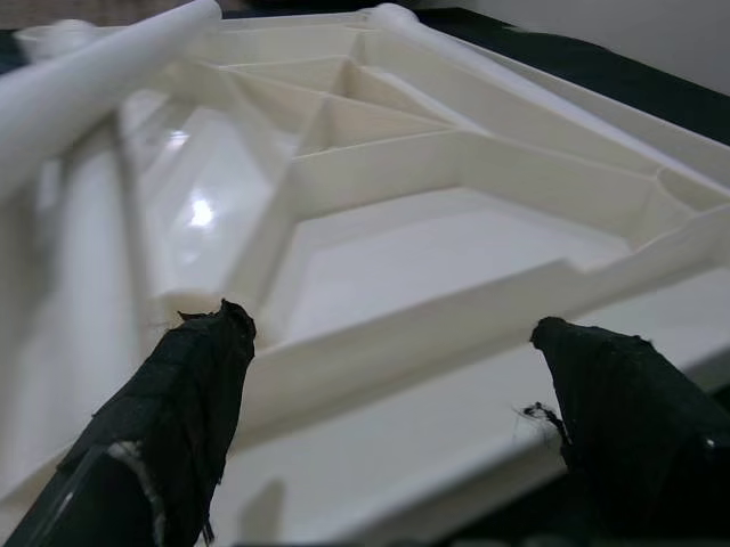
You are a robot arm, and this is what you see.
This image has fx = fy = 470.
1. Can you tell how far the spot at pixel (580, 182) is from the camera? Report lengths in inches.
About 8.9 in from the camera.
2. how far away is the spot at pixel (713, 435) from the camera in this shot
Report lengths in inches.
That's 2.4 in.
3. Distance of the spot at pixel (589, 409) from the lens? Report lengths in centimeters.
That's 8.3 cm.
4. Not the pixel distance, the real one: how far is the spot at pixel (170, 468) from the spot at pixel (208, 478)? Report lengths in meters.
The distance is about 0.014 m.
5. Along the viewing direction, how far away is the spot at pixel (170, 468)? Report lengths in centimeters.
The spot at pixel (170, 468) sits about 6.4 cm away.
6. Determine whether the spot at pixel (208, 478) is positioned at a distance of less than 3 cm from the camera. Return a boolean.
false
